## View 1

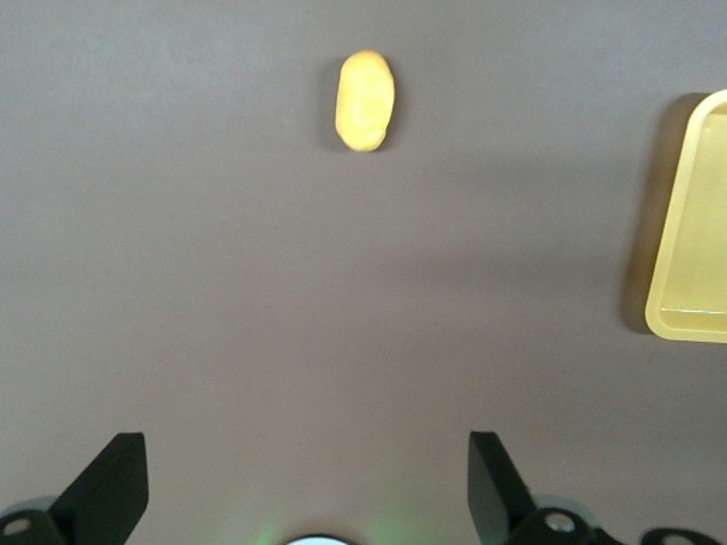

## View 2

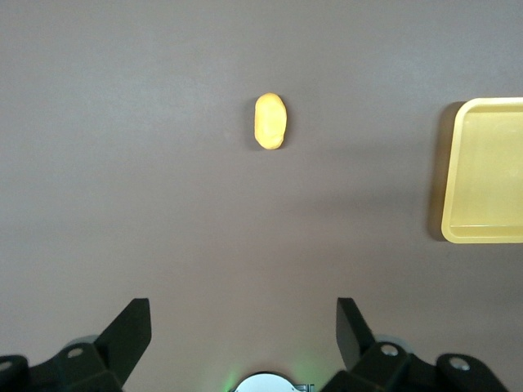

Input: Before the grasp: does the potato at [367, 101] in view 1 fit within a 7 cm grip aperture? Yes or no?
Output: Yes
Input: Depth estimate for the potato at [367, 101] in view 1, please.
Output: 50.2 cm
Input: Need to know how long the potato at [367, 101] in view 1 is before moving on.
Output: 9.2 cm
